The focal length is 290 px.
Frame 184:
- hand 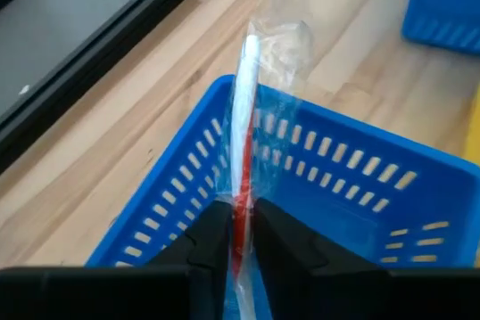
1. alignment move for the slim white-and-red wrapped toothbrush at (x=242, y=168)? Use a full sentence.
Relative to where the gripper currently aims, the slim white-and-red wrapped toothbrush at (x=242, y=168) lies 0 mm left and 17 mm up.
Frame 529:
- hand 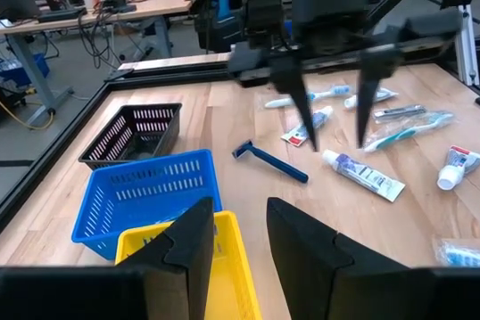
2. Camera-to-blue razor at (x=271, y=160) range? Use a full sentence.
The blue razor at (x=271, y=160) has a depth from the camera of 403 mm.
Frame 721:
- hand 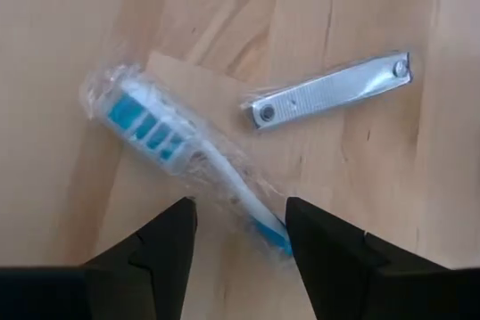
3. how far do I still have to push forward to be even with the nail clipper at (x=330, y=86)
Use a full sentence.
The fingertips would draw level with the nail clipper at (x=330, y=86) after a forward move of 28 mm.
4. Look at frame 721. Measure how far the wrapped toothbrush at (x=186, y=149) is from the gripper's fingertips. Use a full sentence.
Measured from the fingertips, the wrapped toothbrush at (x=186, y=149) is 32 mm away.
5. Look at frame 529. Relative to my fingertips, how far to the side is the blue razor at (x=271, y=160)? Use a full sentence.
To be in line with the blue razor at (x=271, y=160), the fingertips should slide 67 mm right.
